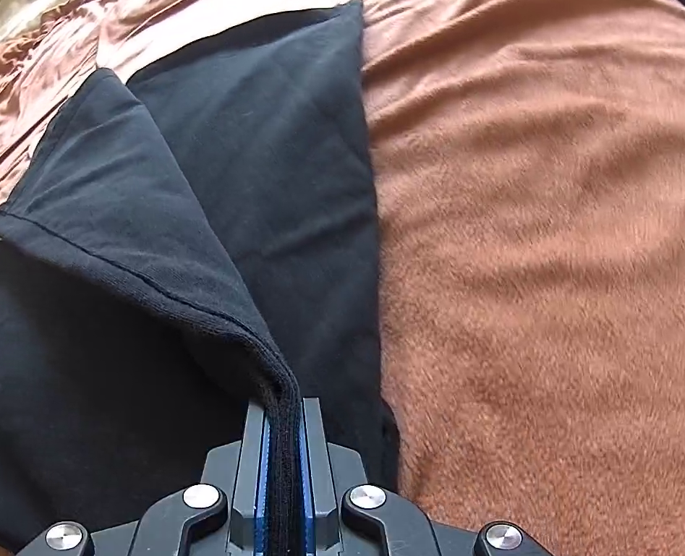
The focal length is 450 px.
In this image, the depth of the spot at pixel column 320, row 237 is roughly 19.9 cm.
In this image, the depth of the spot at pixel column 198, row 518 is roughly 6.9 cm.
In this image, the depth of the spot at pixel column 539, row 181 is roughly 18.6 cm.
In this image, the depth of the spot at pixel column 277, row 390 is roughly 11.7 cm.
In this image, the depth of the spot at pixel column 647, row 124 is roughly 17.3 cm.
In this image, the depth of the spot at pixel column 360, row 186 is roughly 21.1 cm.
